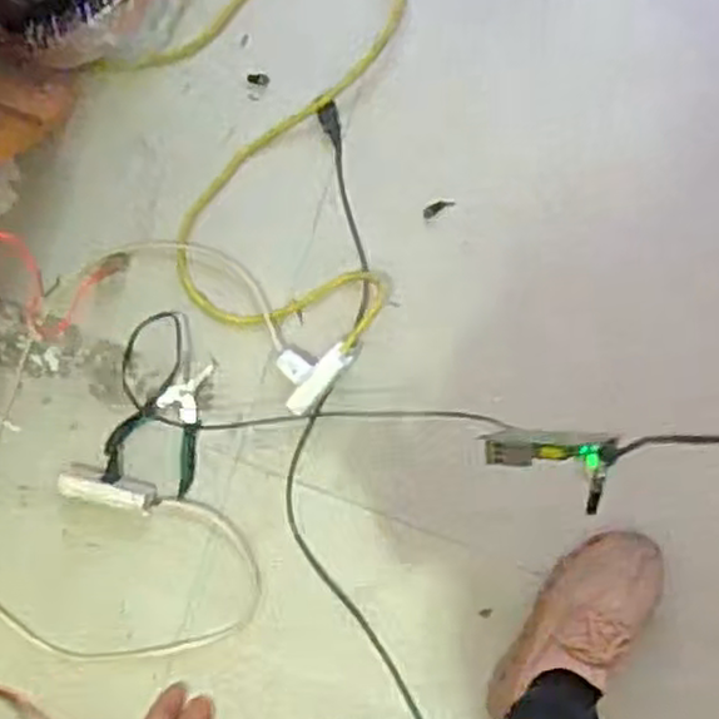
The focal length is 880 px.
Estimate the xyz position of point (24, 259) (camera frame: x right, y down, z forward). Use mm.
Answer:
(-422, -124, 1129)

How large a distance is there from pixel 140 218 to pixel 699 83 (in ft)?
2.259

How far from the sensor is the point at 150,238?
1.127 meters

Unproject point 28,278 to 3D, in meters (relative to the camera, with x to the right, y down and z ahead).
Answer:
(-0.418, -0.101, 1.130)

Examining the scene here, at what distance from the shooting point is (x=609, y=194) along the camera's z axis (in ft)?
3.549

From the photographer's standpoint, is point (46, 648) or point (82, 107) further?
point (46, 648)

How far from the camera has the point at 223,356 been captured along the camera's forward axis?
1.120 meters

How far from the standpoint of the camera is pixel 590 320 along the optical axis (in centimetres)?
111.0

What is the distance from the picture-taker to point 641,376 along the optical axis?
3.642 ft

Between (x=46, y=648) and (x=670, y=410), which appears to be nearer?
(x=670, y=410)

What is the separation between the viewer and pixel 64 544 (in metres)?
1.189

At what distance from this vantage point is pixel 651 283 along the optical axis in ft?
3.629

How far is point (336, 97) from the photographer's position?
1066 millimetres

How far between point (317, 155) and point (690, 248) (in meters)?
0.473

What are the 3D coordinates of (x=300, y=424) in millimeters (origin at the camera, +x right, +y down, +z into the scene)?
(-74, 82, 1108)

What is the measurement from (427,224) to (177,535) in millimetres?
518

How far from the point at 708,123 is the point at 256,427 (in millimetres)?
659

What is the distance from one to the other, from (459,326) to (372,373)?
0.122m

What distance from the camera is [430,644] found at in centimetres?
111.4

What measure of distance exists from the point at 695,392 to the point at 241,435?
57.1 centimetres
